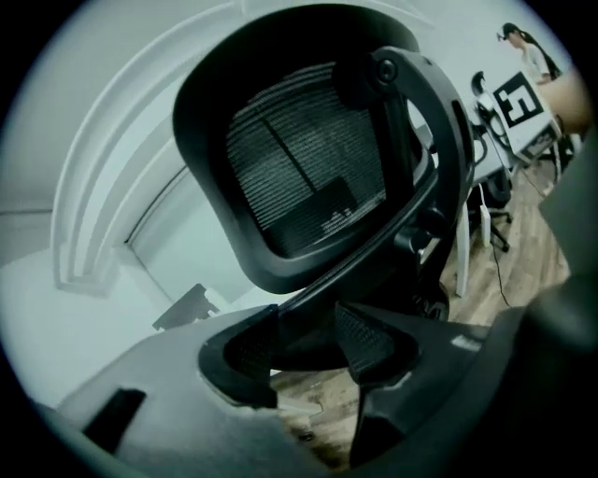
The distance between the lens and the surface at (210, 307) is 772 millimeters.
From the surface at (182, 175) to the surface at (194, 221) it is 367 millimeters.
Measured in 3D, the distance from the surface at (204, 265) to the surface at (203, 275) is 95 millimeters.
The surface at (182, 175) has a depth from the camera of 809 millimeters.
Looking through the camera, the surface at (203, 275) is about 1001 millimeters away.
The estimated depth of the surface at (222, 282) from the camera is 1043 millimeters.
The camera sees the surface at (216, 265) at a depth of 1008 millimeters.
